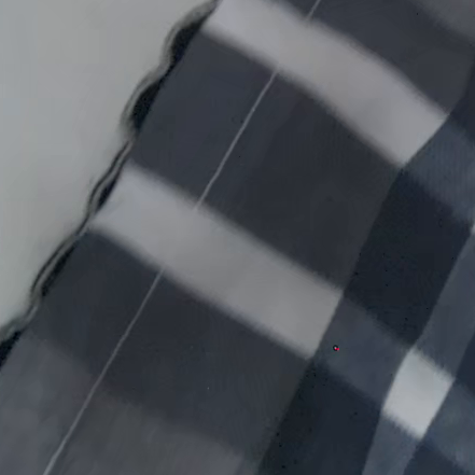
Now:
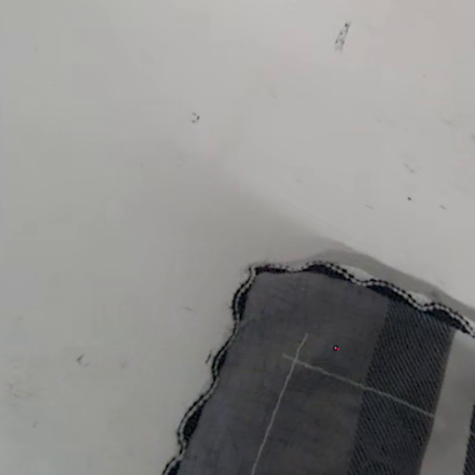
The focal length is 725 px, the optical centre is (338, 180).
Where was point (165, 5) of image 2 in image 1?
out of view
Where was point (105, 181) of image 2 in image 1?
out of view
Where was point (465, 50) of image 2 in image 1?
out of view
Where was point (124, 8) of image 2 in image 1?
out of view
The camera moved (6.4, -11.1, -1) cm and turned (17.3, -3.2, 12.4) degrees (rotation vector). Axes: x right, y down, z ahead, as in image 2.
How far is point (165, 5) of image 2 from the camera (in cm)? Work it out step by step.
In image 1: out of view, so can't triangulate
Depth by eye ≈ 24.6 cm
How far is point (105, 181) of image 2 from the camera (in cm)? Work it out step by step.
In image 1: out of view, so can't triangulate
Depth by eye ≈ 22.0 cm
